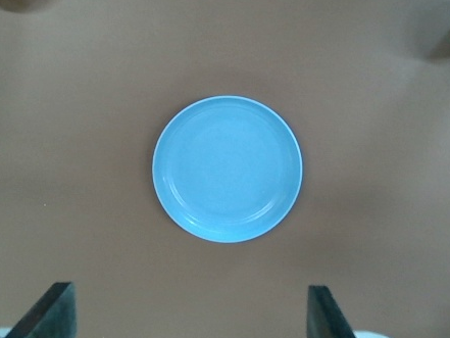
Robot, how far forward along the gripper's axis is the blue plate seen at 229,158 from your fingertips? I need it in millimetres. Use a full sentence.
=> The blue plate seen at 229,158 lies ahead of the gripper tips, along the gripper axis, by 379 mm.
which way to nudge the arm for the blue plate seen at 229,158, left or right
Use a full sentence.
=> To grasp the blue plate seen at 229,158, the jaws have to slide right.
